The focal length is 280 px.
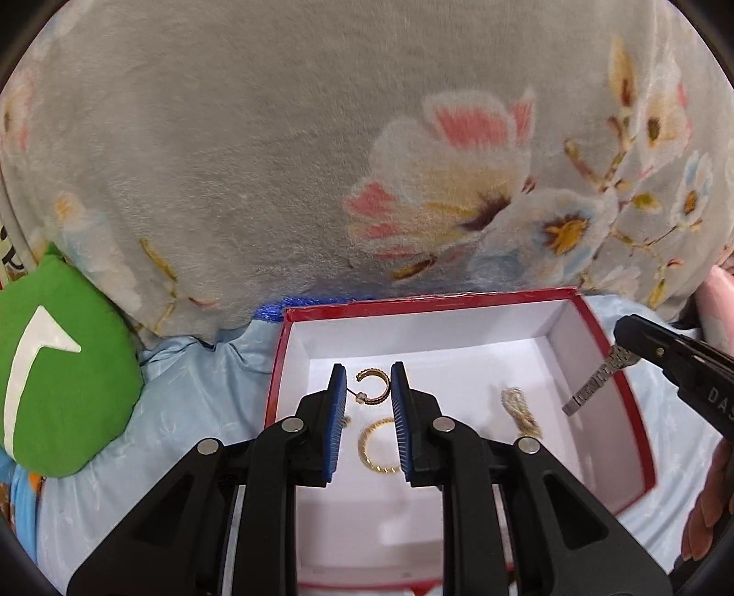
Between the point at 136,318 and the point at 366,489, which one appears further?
the point at 136,318

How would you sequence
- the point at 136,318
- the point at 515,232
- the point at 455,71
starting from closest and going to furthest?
the point at 455,71 → the point at 515,232 → the point at 136,318

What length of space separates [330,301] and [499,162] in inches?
9.71

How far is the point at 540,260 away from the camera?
1.002ft

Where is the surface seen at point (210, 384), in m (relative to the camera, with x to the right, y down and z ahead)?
(-0.188, 0.104, 0.291)

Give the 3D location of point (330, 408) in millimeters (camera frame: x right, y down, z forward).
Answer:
(-13, 38, 91)

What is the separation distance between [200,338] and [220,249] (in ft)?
0.572

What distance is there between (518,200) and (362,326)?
0.681 ft

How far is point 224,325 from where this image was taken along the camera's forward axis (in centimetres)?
34.3

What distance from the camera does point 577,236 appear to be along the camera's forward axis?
0.901ft

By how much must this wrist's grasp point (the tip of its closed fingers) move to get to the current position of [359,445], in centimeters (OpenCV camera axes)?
(-0.7, 11.2, 12.2)

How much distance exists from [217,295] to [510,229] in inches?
13.58

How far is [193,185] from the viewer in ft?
0.668

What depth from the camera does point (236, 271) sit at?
0.288m

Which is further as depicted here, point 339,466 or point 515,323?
point 515,323

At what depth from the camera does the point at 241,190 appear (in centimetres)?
21.9

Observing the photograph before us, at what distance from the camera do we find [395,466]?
23.4cm

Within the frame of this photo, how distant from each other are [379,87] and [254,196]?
14.0 centimetres

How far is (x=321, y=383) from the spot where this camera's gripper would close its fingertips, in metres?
0.192

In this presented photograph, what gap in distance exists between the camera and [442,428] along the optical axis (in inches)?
2.90

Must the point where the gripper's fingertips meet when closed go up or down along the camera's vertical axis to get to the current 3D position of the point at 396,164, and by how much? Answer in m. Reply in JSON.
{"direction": "up", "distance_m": 0.145}

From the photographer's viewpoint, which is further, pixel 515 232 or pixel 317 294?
pixel 317 294

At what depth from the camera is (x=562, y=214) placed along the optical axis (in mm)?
253

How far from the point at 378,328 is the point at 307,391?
0.107m

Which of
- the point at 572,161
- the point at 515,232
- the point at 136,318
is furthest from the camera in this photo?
the point at 136,318

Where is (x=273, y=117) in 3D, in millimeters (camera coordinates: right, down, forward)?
(-70, -136, 174)

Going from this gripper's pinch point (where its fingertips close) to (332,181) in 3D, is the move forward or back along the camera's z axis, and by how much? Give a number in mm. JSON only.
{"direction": "forward", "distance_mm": 94}
